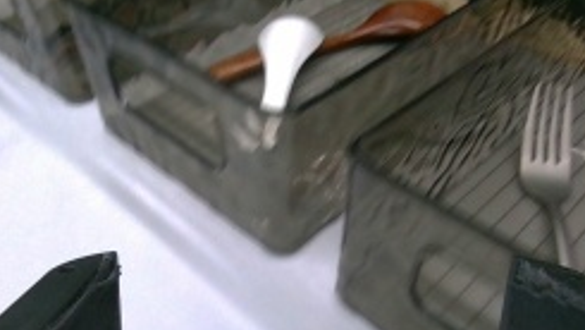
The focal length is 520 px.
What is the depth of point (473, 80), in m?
0.21
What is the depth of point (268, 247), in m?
0.23
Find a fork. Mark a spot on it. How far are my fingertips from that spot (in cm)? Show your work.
Where the fingertips would meet: pixel (298, 274), depth ≈ 11.2 cm
Fork: pixel (543, 170), depth ≈ 25.4 cm
Forward = object depth - fingertip depth = 25.4 - 11.2 = 14.2 cm
Right of the fingertips ≈ 13.1 cm
Down from the fingertips ≈ -4.2 cm
Distance = sqrt(forward^2 + right^2 + down^2) = sqrt(14.2^2 + 13.1^2 + (-4.2)^2) = 19.8 cm
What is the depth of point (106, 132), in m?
0.30
